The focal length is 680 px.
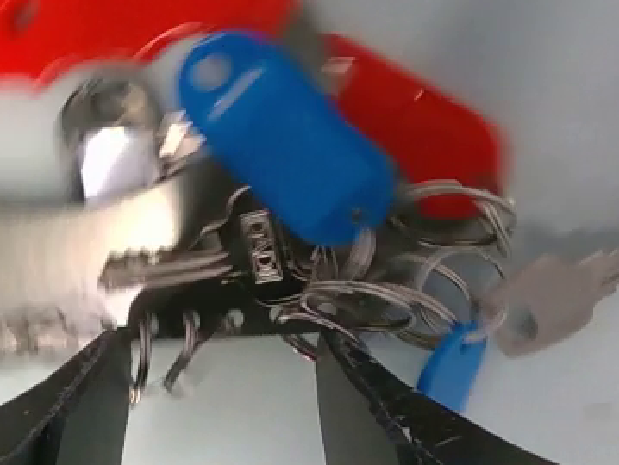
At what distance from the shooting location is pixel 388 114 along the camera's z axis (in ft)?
0.47

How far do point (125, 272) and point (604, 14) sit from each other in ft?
0.37

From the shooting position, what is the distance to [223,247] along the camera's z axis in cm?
15.2

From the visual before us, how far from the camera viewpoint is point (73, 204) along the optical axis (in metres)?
0.16

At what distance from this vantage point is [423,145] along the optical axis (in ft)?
0.47

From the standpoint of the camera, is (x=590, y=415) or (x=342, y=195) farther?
(x=590, y=415)

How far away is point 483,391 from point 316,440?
0.142 feet

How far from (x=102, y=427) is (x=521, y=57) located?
106mm

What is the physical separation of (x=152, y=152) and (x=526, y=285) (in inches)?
3.42

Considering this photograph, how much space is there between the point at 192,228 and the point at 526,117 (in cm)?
7.4

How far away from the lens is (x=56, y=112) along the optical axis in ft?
0.51

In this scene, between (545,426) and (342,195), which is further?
(545,426)

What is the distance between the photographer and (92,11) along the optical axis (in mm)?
142

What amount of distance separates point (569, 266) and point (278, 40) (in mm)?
77

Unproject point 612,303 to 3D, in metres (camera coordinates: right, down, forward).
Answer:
(0.064, 0.016, 0.151)

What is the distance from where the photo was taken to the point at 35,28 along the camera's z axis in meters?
0.14

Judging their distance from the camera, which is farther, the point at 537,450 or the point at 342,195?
the point at 537,450

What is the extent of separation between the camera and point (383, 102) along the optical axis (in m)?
0.14

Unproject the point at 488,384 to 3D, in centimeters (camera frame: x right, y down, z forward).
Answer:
(4.1, 3.6, 16.1)

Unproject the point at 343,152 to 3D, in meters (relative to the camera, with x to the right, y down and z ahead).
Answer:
(0.006, -0.016, 0.137)

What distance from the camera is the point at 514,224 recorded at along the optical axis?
0.15m
